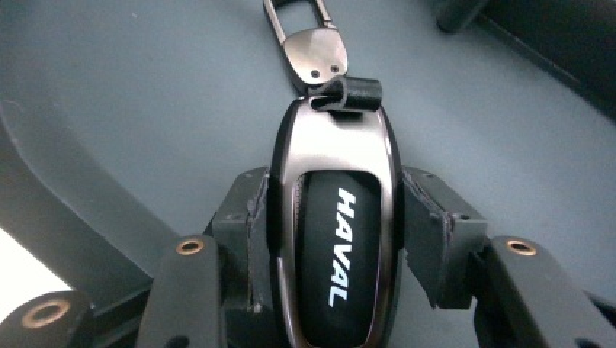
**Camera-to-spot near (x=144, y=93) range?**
Somewhere near 117 mm.

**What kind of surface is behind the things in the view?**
It is a smooth, plain grey-blue surface.

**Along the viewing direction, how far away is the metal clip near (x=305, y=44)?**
I'd say 115 mm.

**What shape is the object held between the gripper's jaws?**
An elongated, rounded oval

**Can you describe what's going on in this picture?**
A black gripper is holding a black key fob case with a silver metallic frame and white HAVAL lettering. A metal clip is attached to its top by a short black strap. Behind it is a plain grey-blue surface with darker edges.

